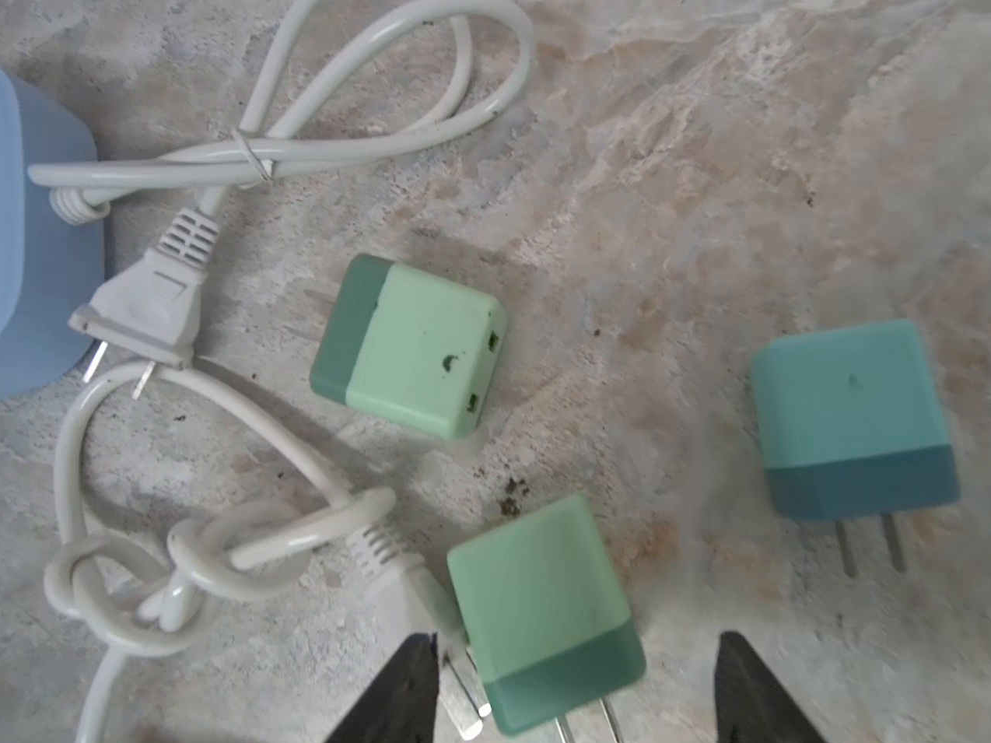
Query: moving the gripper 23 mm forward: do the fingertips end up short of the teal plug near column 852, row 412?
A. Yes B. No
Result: A
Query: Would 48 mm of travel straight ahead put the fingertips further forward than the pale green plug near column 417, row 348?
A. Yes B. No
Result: B
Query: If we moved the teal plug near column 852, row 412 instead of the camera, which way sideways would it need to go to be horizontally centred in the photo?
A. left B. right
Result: A
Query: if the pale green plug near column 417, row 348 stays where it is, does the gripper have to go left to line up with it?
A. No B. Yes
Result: B
